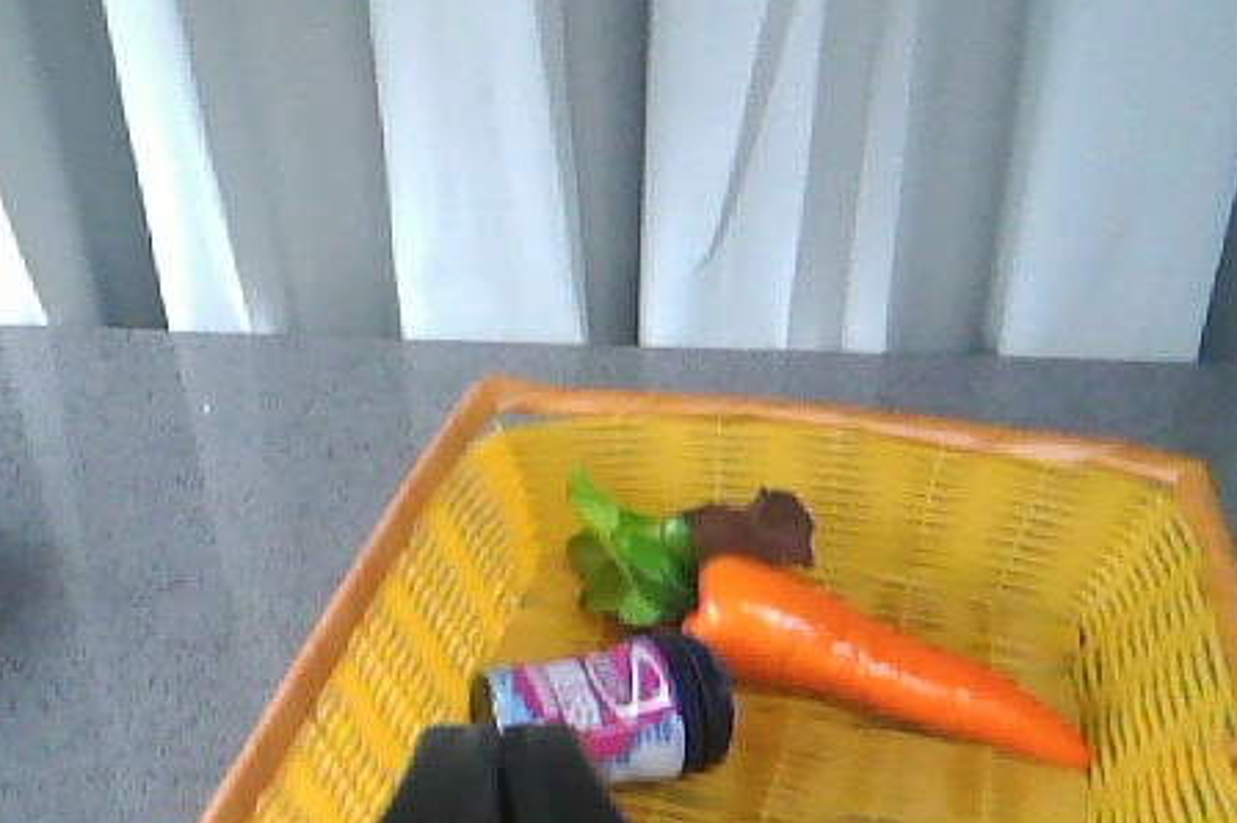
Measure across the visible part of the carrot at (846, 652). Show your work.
Physical size: about 13.0 cm
Endpoints: (698, 603), (1073, 727)
Size in the image = sqrt((1073 - 698)^2 + (727 - 603)^2) = 395 px
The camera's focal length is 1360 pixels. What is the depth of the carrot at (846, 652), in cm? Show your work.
Distance from the camera = focal length * physical size / size in the image = 1360 * 13.0 / 395 = 44.8 cm
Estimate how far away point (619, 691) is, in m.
0.449
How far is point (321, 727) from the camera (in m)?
0.418
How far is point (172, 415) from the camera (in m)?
0.692
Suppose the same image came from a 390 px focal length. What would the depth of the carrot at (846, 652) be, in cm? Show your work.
Distance from the camera = focal length * physical size / size in the image = 390 * 13.0 / 395 = 12.8 cm
